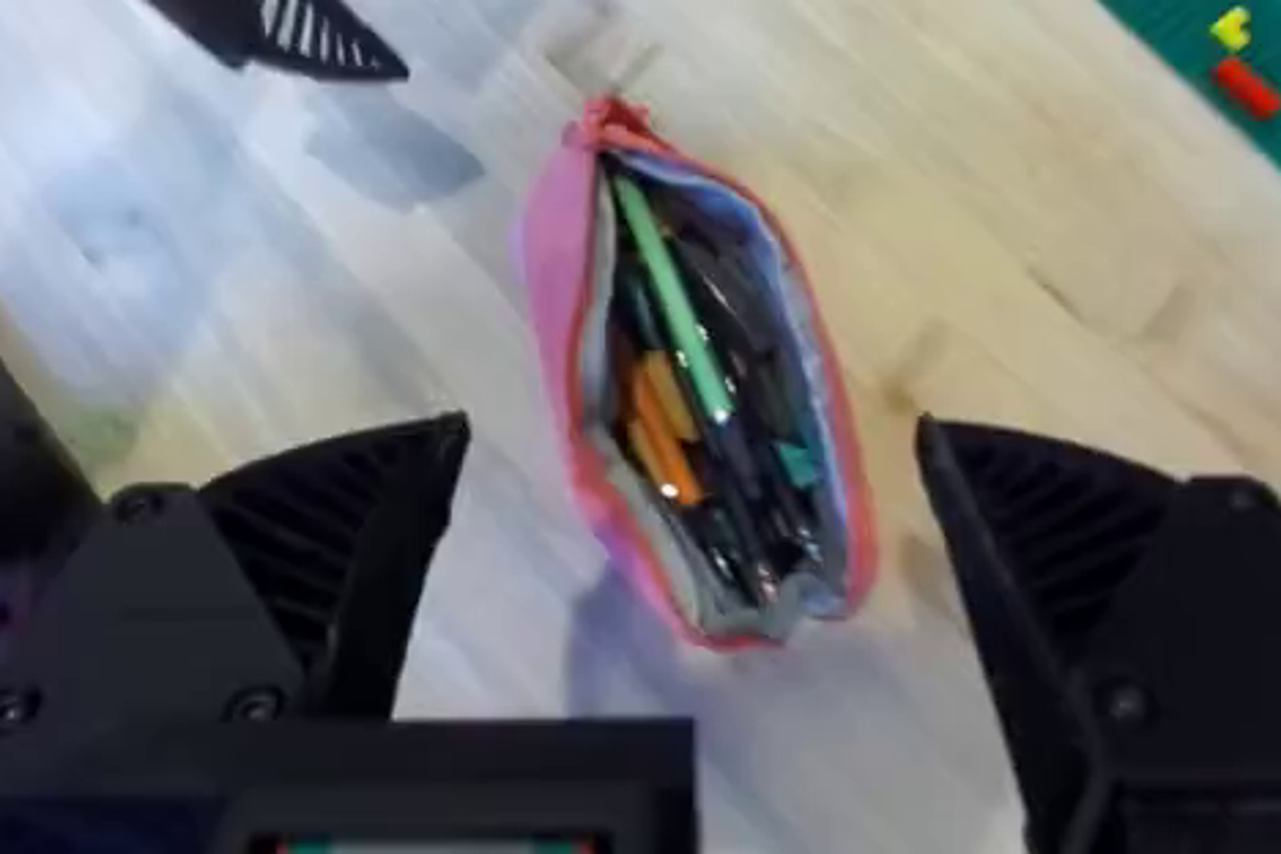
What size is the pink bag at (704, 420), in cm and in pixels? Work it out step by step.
True span ≈ 21.4 cm
Edges: (621, 102), (763, 645)
Span in pixels = √((763 − 621)² + (645 − 102)²) = 561 px
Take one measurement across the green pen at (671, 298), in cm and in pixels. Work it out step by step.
True span ≈ 10.5 cm
Edges: (619, 176), (725, 422)
Span in pixels = √((725 − 619)² + (422 − 176)²) = 268 px
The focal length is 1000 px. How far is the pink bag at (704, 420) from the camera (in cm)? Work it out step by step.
Distance = focal length × true span ÷ span in pixels = 1000 × 21.4 ÷ 561 = 38.1 cm
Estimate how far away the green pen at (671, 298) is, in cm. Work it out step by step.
Distance = focal length × true span ÷ span in pixels = 1000 × 10.5 ÷ 268 = 39.2 cm
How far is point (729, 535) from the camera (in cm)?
38.9
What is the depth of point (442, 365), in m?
0.452
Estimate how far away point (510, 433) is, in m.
0.443
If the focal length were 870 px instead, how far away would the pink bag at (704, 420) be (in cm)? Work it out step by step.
Distance = focal length × true span ÷ span in pixels = 870 × 21.4 ÷ 561 = 33.2 cm
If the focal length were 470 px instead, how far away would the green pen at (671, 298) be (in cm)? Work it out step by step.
Distance = focal length × true span ÷ span in pixels = 470 × 10.5 ÷ 268 = 18.4 cm
